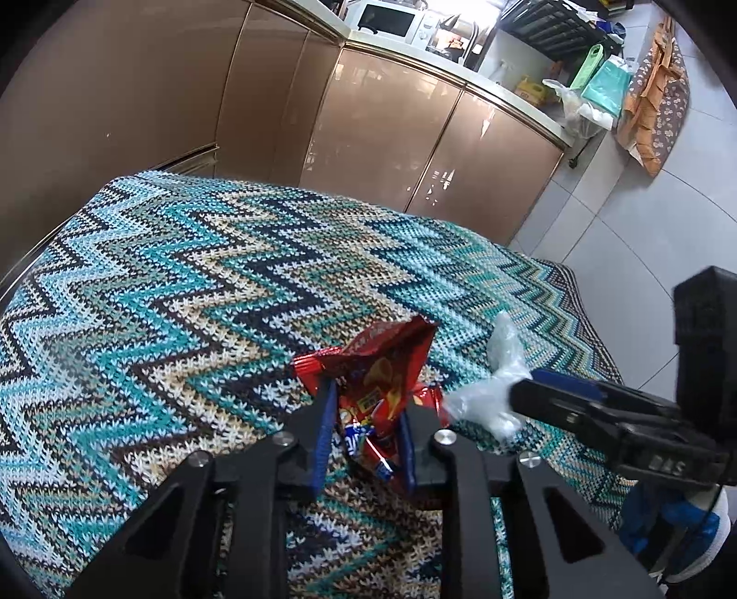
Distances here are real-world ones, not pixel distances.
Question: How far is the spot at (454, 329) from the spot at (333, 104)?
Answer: That's roughly 999mm.

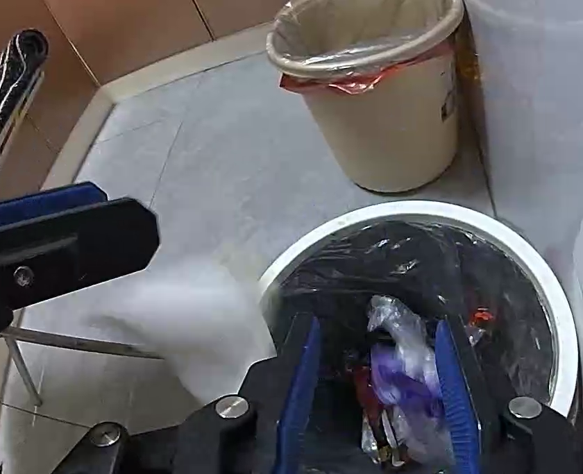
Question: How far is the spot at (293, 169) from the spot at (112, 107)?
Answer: That's roughly 849mm.

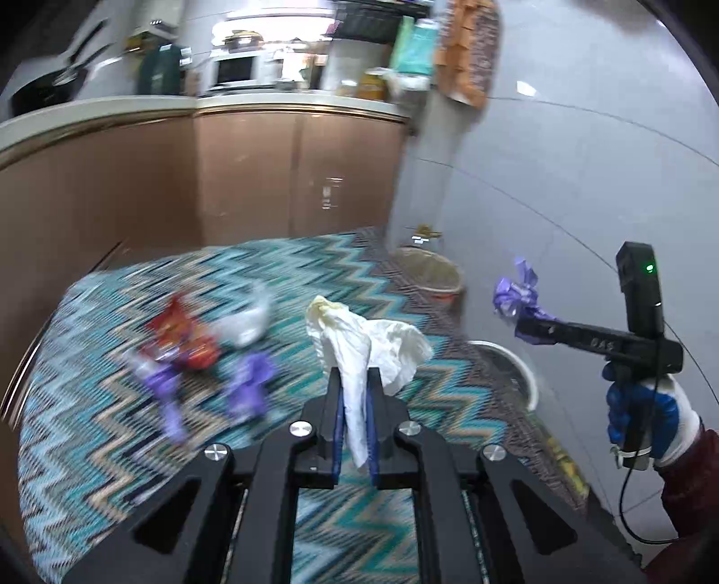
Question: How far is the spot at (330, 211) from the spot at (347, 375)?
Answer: That's roughly 1195mm.

